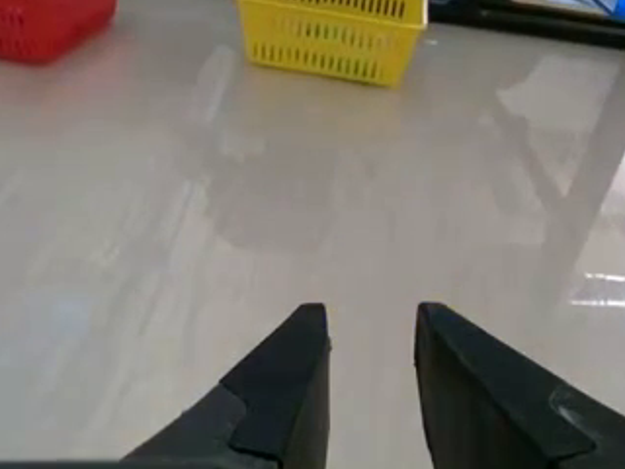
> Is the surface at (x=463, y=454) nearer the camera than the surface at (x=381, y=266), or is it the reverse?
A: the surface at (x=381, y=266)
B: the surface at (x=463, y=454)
B
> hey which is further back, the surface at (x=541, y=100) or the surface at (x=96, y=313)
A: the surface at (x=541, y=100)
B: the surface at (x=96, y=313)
A
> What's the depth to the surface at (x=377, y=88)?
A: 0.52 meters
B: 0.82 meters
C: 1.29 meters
A
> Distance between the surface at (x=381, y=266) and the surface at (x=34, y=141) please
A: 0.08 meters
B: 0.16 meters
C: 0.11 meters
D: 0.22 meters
D
